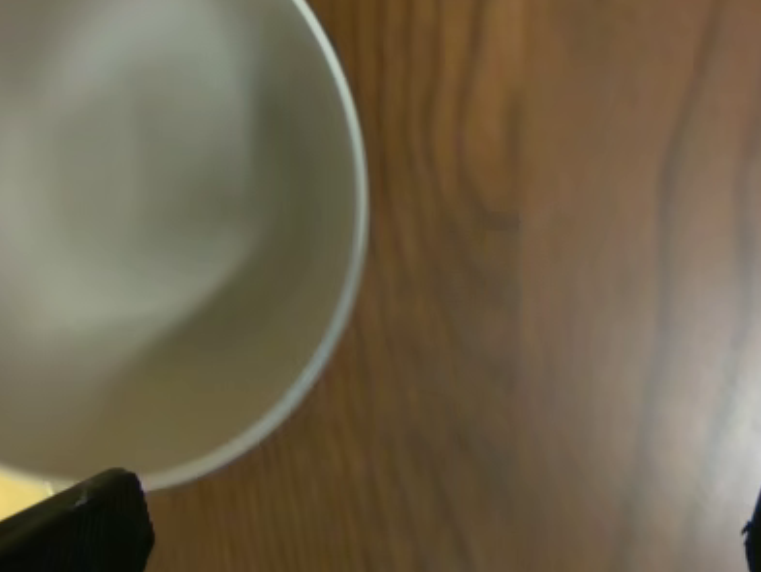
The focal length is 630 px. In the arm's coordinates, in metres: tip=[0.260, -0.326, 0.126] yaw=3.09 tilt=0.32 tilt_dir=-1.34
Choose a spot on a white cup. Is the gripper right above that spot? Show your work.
White cup: at (99, 192)
Going straight down, the gripper lands at: (475, 351)
Gap right in the image ≈ -0.141 m
Gap up in the image ≈ 0.057 m
Image right, in the arm's axes = (cos(yaw), sin(yaw)) = (cos(3.09), sin(3.09)) = (-0.999, 0.052)
Image up, in the arm's axes = (-sin(yaw), cos(yaw)) = (-0.052, -0.999)
Move = gap right × image right + gap up × image up = -0.141 × (-0.999, 0.052) + 0.057 × (-0.052, -0.999) = (0.138, -0.064) m
Goal = tip + move = (0.260, -0.326) + (0.138, -0.064) = (0.398, -0.390) m
Length of the move = √(0.138² + (-0.064)²) = 0.152 m
Lined up (within 0.02 m)? 0.152 ≥ 0.02, so no
